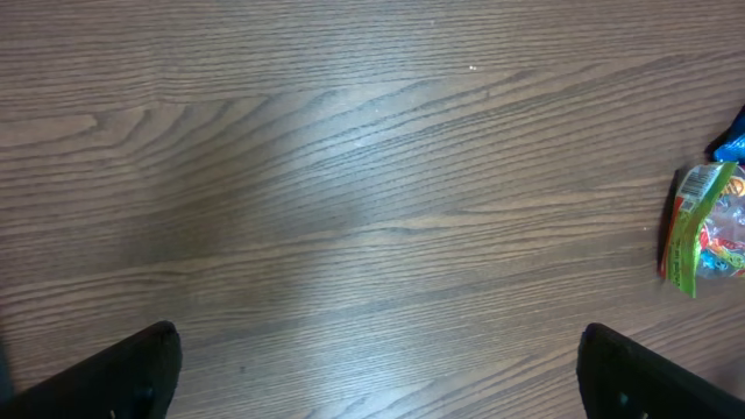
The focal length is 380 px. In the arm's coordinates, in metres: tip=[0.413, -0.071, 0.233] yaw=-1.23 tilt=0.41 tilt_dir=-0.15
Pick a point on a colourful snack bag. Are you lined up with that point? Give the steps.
Colourful snack bag: at (704, 249)
Spot straight below the gripper: (317, 221)
Gap right in the picture ≈ 0.388 m
Gap up in the picture ≈ -0.030 m
Picture right, in the arm's axes = (cos(yaw), sin(yaw)) = (cos(-1.23), sin(-1.23)) = (0.334, -0.942)
Picture up, in the arm's axes = (-sin(yaw), cos(yaw)) = (0.942, 0.334)
Move = gap right × picture right + gap up × picture up = 0.388 × (0.334, -0.942) + (-0.030) × (0.942, 0.334) = (0.101, -0.376) m
Target = tip + move = (0.413, -0.071) + (0.101, -0.376) = (0.514, -0.447) m
Length of the move = √(0.101² + (-0.376)²) = 0.389 m
Lined up (within 0.02 m)? 0.389 ≥ 0.02, so no
